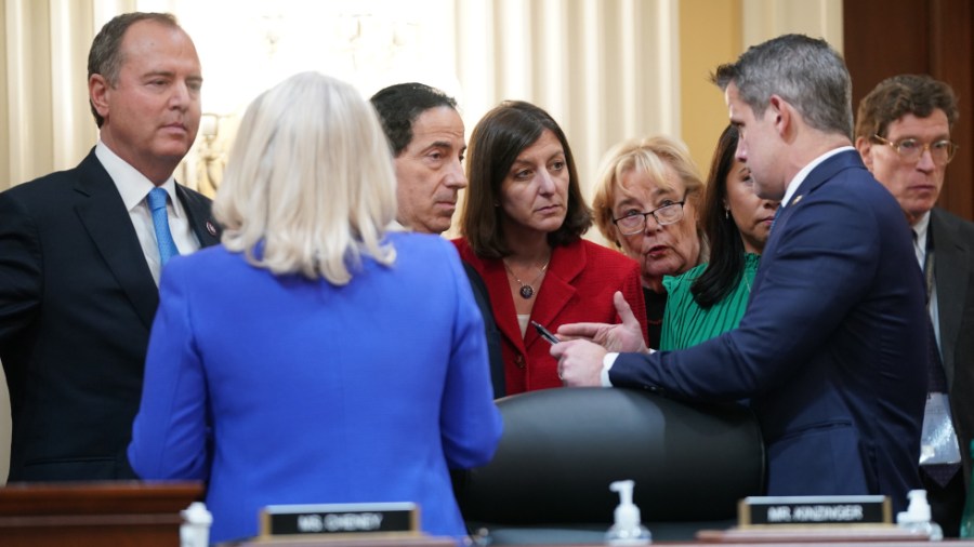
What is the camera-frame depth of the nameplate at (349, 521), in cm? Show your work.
Opposite edges: (260, 520), (418, 516)
Physical span across the line of sight ≈ 19.0 cm
Apparent span = √((418 - 260)² + (520 - 516)²) = 158 px
Focal length ≈ 2830 px
Depth = focal length × physical span / apparent span = 2830 × 19.0 / 158 = 340.3 cm
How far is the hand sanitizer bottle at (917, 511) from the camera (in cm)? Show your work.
Opposite edges: (910, 491), (941, 540)
Physical span across the line of sight ≈ 7.6 cm
Apparent span = √((941 - 910)² + (540 - 491)²) = 58 px
Depth = focal length × physical span / apparent span = 2830 × 7.6 / 58 = 370.8 cm
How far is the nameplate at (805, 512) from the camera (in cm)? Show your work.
Opposite edges: (737, 511), (891, 509)
Physical span across the line of sight ≈ 19.4 cm
Apparent span = √((891 - 737)² + (511 - 509)²) = 154 px
Depth = focal length × physical span / apparent span = 2830 × 19.4 / 154 = 356.5 cm
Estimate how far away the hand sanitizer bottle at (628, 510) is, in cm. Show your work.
Opposite edges: (628, 479), (628, 545)
Physical span across the line of sight ≈ 8.6 cm
Apparent span = 545 - 479 = 66 px
Depth = focal length × physical span / apparent span = 2830 × 8.6 / 66 = 368.8 cm
